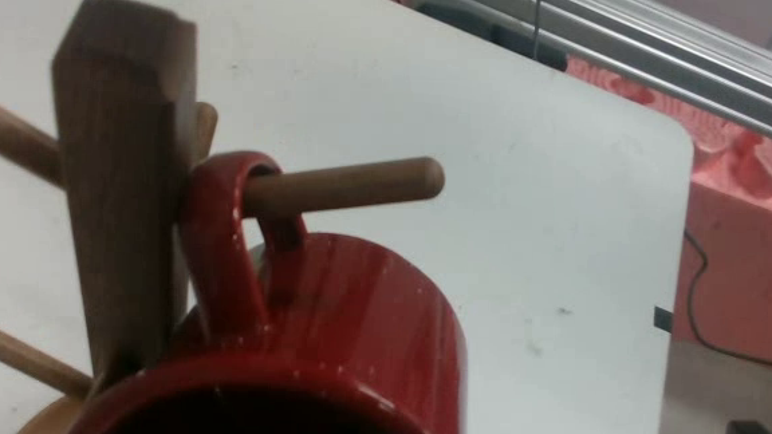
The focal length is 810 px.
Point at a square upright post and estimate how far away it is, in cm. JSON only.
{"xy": [115, 174], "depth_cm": 16.7}
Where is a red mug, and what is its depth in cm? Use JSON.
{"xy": [365, 336], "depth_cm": 18.6}
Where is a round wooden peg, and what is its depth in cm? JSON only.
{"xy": [365, 186], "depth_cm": 17.5}
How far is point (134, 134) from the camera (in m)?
0.157
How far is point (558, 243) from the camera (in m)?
0.593
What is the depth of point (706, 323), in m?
1.295
